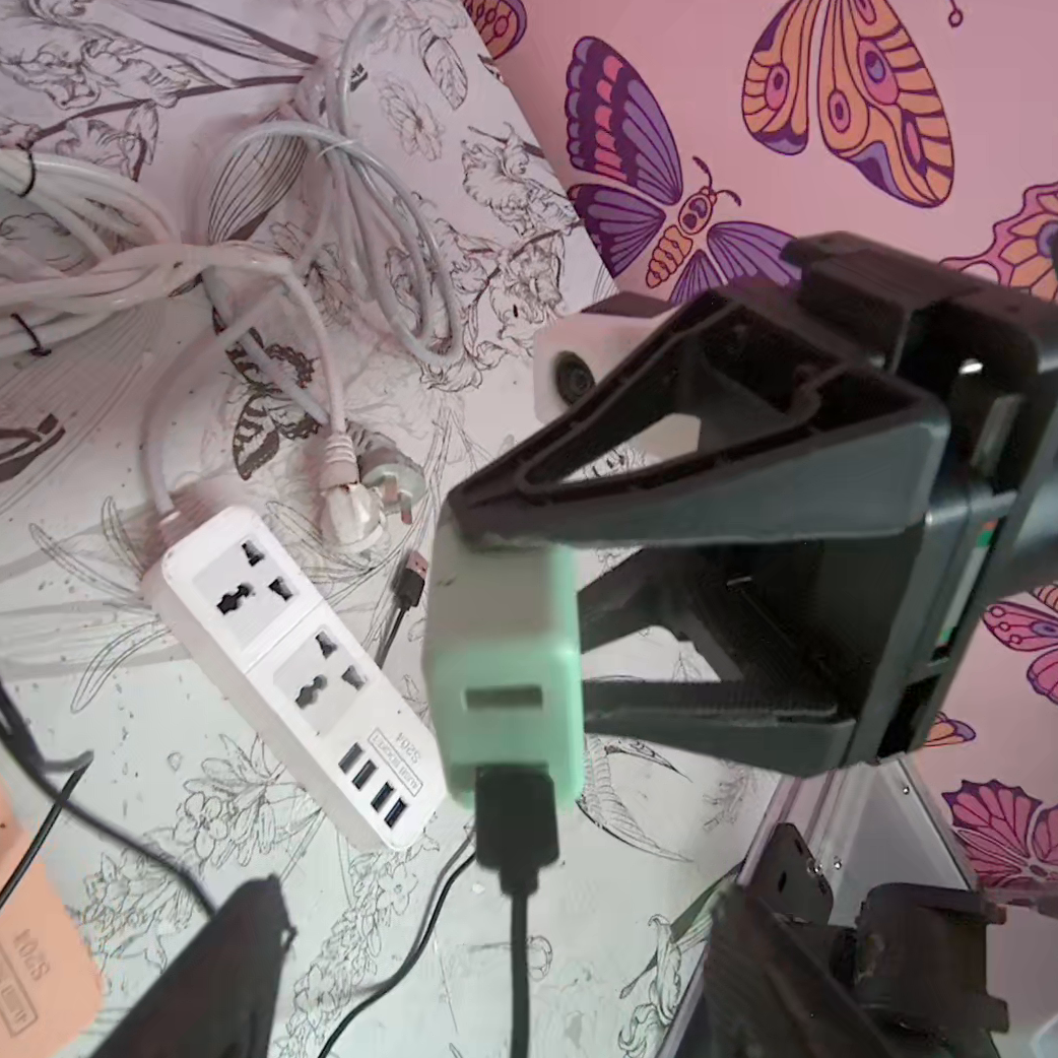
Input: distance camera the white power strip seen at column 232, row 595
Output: Around 287 mm.
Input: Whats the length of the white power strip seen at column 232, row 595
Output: Around 157 mm.
